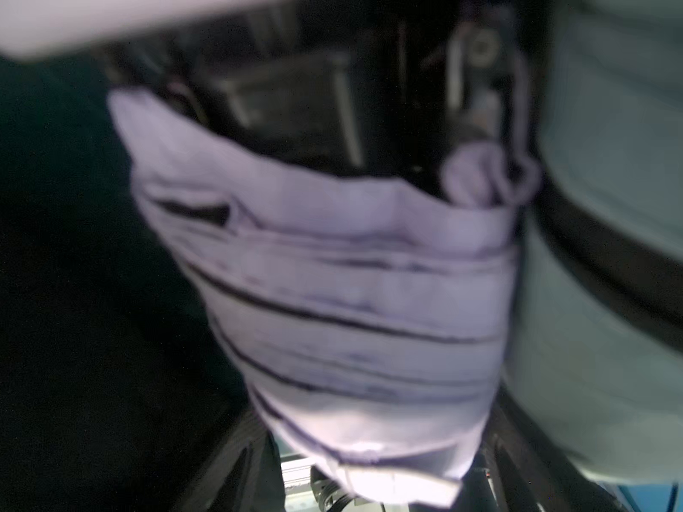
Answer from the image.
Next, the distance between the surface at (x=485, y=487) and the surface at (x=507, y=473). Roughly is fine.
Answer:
14cm.
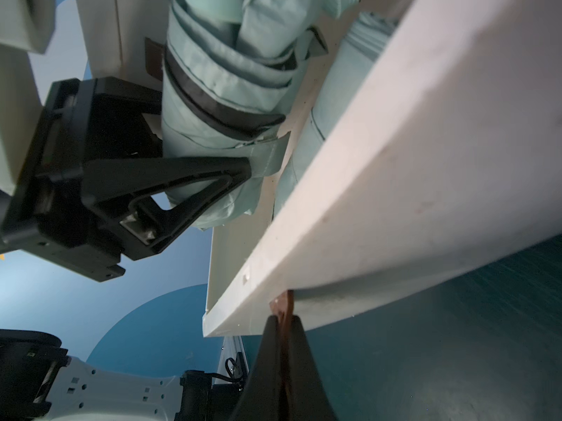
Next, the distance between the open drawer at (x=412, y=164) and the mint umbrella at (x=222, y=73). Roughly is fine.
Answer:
8cm.
